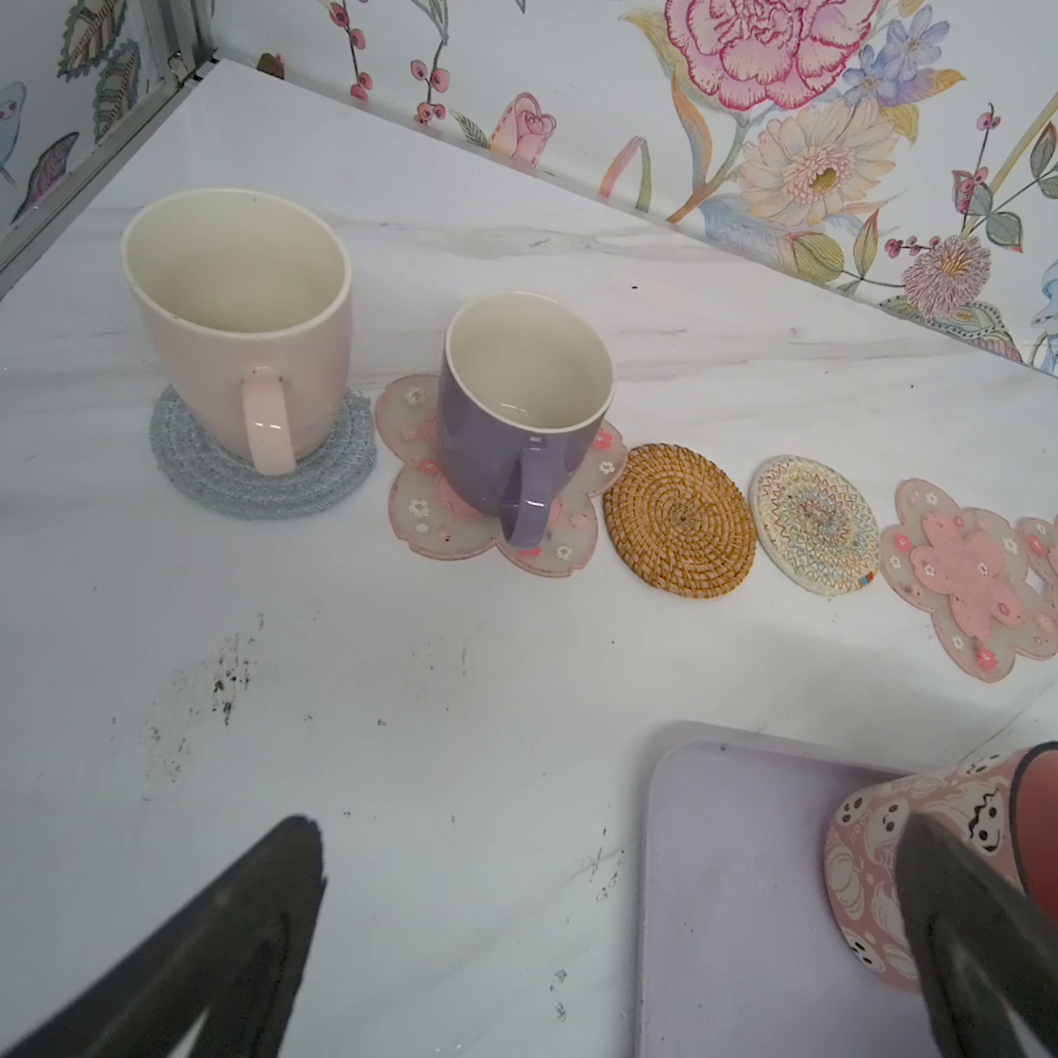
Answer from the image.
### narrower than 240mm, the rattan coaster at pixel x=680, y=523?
yes

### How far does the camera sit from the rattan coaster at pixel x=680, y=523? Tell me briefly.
Somewhere near 383mm.

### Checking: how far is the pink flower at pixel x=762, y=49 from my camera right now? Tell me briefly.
The depth is 487mm.

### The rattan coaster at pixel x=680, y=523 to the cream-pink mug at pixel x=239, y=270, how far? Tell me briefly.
Best guess: 266mm.

